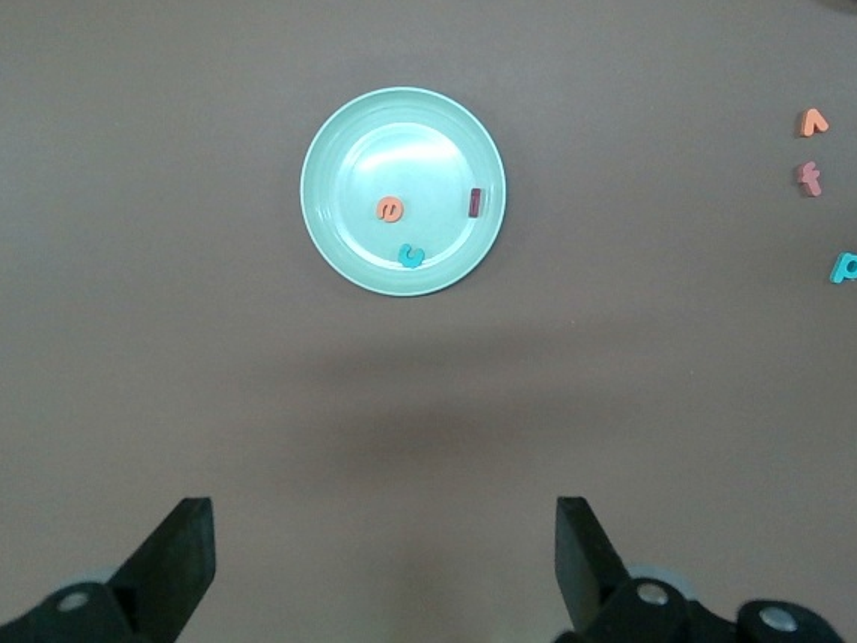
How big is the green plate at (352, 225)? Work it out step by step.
Actual size ≈ 20.0 cm
Opposite edges: (403, 87), (403, 296)
Size in the image = 296 − 87 = 209 px
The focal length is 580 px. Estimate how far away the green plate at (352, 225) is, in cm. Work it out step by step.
Distance = focal length × actual size ÷ size in the image = 580 × 20.0 ÷ 209 = 55.5 cm
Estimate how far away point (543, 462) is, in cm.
61.3
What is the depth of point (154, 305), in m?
0.603
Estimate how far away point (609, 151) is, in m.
0.566
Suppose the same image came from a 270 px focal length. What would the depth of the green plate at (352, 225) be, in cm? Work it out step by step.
Distance = focal length × actual size ÷ size in the image = 270 × 20.0 ÷ 209 = 25.8 cm
